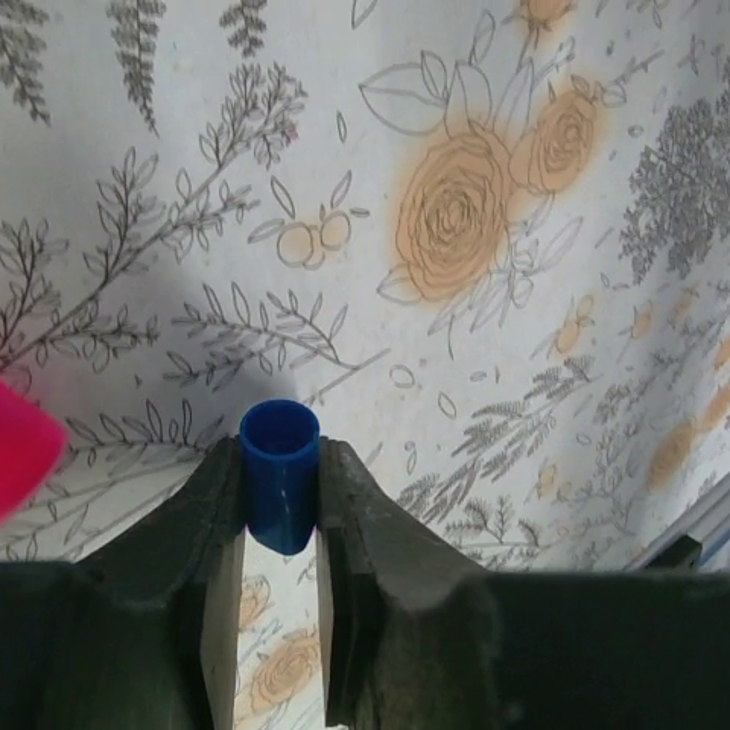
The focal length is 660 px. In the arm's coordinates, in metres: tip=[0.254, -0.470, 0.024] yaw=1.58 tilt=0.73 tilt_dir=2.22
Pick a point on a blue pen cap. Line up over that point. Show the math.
Blue pen cap: at (279, 425)
Where the gripper would land: (267, 437)
Error right in the picture ≈ -0.011 m
Error up in the picture ≈ 0.017 m
Picture right, in the arm's axes = (cos(yaw), sin(yaw)) = (cos(1.58), sin(1.58)) = (-0.009, 1.000)
Picture up, in the arm's axes = (-sin(yaw), cos(yaw)) = (-1.000, -0.009)
Move = error right × picture right + error up × picture up = -0.011 × (-0.009, 1.000) + 0.017 × (-1.000, -0.009) = (-0.017, -0.011) m
New position = tip + move = (0.254, -0.470) + (-0.017, -0.011) = (0.237, -0.481) m
Distance to move = √((-0.017)² + (-0.011)²) = 0.02025 m
Lined up to begin with (within 0.02 m)? 0.02025 ≥ 0.02, so no
